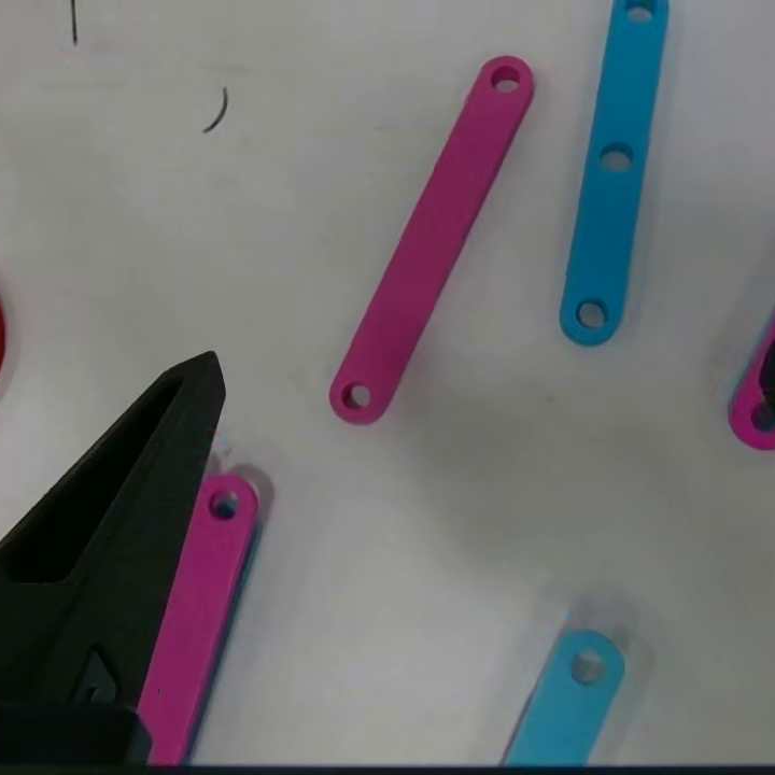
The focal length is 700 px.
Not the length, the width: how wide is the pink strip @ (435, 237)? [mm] 20 millimeters.
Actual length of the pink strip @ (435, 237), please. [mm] 128 millimeters.
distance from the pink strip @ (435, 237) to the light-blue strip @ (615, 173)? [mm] 59 millimeters.
